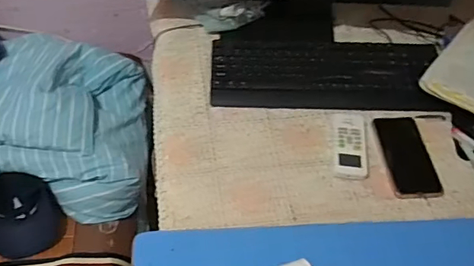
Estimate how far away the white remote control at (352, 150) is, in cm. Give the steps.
Edge pixels: (348, 114), (352, 179)
Physical size across the line of sight ≈ 11.2 cm
Apparent size = √((352 - 348)² + (179 - 114)²) = 65 px
Focal length ≈ 470 px
Depth = focal length · physical size / apparent size = 470 · 11.2 / 65 = 81.0 cm
